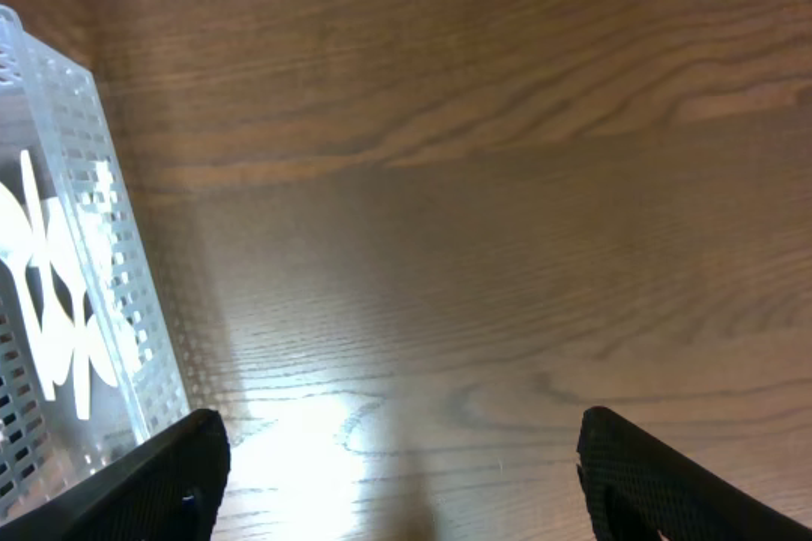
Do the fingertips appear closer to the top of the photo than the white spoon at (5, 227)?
no
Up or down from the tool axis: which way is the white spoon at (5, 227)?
down
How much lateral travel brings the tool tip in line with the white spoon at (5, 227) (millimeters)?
left by 273 millimeters
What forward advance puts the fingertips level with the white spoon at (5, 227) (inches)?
~9.6 inches
